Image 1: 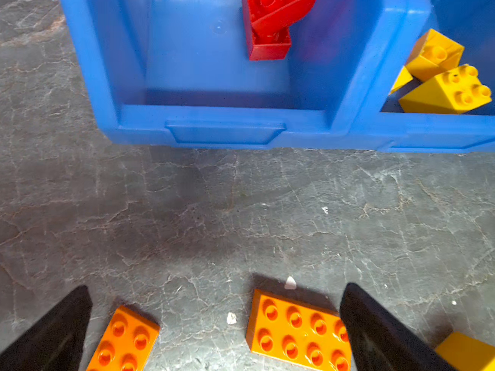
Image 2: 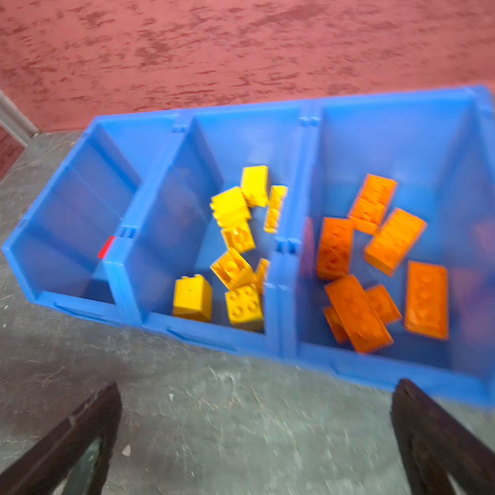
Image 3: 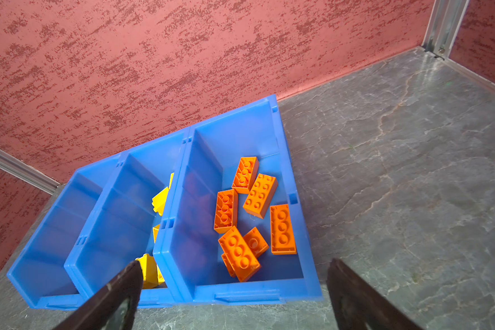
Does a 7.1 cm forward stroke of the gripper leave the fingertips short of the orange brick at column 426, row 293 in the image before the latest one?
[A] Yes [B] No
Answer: [A]
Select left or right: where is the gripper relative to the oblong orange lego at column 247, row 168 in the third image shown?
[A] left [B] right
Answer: [A]
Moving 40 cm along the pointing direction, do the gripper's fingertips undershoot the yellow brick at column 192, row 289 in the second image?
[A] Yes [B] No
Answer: [B]
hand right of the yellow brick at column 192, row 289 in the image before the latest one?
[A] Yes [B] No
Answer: [A]
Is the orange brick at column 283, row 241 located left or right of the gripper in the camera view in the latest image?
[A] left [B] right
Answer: [B]
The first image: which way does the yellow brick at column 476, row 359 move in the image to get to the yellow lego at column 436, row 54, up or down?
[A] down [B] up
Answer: [B]
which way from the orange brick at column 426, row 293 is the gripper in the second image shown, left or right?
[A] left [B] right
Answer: [A]
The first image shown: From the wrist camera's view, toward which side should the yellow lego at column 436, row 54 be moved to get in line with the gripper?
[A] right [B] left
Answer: [B]
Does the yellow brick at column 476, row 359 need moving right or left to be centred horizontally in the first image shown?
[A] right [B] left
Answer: [B]
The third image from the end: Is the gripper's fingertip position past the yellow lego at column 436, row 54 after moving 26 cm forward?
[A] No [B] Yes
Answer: [B]
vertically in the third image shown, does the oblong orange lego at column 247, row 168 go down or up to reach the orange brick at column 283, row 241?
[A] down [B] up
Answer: [A]
